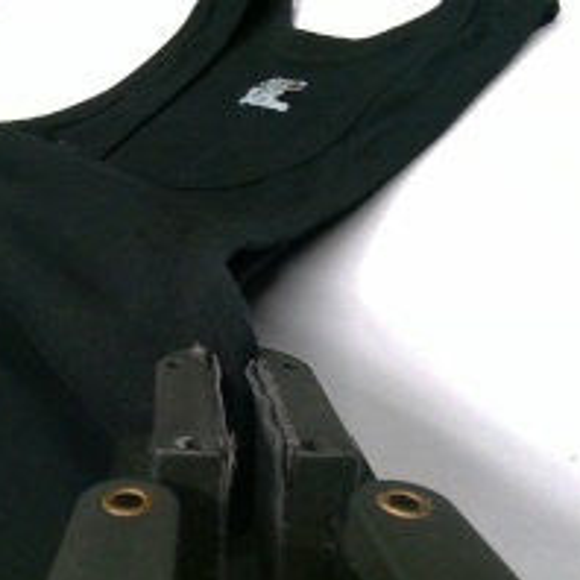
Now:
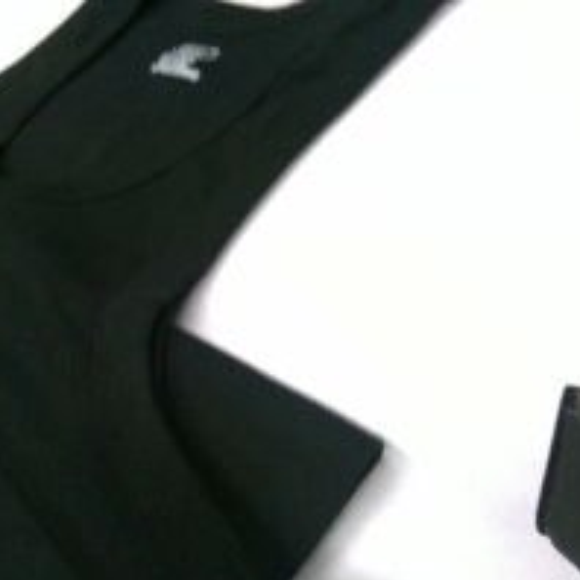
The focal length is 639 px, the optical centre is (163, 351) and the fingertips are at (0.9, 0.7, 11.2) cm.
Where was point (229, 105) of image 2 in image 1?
[320, 134]
